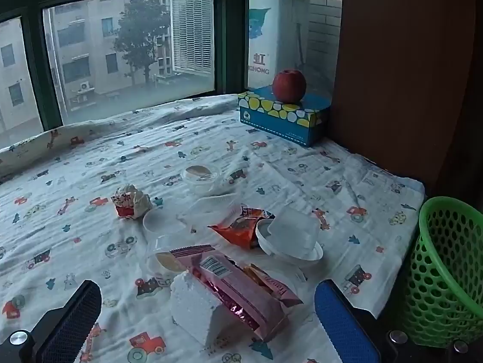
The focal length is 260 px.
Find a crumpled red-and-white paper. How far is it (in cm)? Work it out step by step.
Pixel: (131, 201)
Edge pixels: (123, 186), (139, 218)
Size in the image = sqrt((139 - 123)**2 + (218 - 186)**2) = 36 px
Physical size ~ 5.4 cm
Distance = focal length * physical size / size in the image = 260 * 5.4 / 36 = 39.0 cm
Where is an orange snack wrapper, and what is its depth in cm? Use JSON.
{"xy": [240, 227], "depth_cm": 34.5}
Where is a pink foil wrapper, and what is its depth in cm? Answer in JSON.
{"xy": [240, 294], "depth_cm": 23.8}
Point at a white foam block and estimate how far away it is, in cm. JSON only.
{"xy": [193, 313], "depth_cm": 24.2}
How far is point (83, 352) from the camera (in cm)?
23.9
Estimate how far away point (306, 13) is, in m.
0.904
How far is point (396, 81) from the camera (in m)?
0.383
